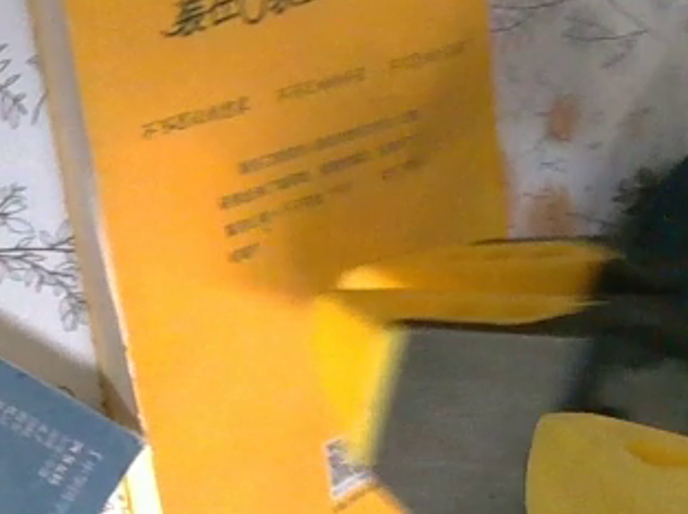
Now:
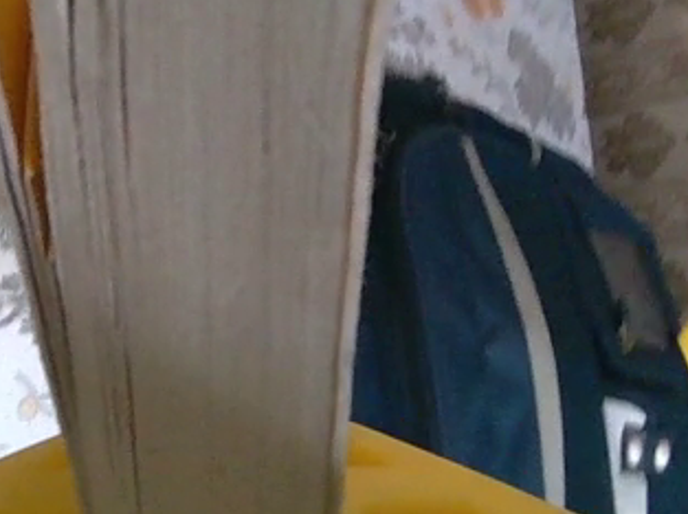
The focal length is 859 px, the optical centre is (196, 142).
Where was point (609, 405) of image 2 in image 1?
out of view
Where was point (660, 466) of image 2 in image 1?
out of view
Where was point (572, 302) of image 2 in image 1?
out of view
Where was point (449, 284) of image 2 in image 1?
out of view
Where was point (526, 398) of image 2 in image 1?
out of view
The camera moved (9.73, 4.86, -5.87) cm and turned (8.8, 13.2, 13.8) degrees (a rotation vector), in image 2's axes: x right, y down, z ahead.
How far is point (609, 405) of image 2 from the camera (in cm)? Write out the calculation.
Match in image 1: out of view, so can't triangulate
Depth by eye ≈ 46.4 cm
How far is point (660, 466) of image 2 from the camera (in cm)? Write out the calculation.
Match in image 1: out of view, so can't triangulate
Depth by eye ≈ 49.3 cm
